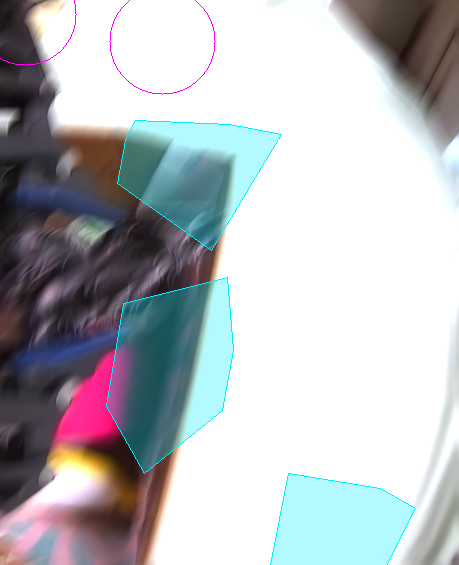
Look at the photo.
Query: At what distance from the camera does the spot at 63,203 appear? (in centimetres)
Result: Close to 7.4 centimetres.
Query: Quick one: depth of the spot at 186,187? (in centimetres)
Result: About 21.6 centimetres.
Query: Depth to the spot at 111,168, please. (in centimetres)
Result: Somewhere near 20.1 centimetres.
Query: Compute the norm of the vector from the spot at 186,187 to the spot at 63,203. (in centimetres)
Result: Best guess: 15.2 centimetres.
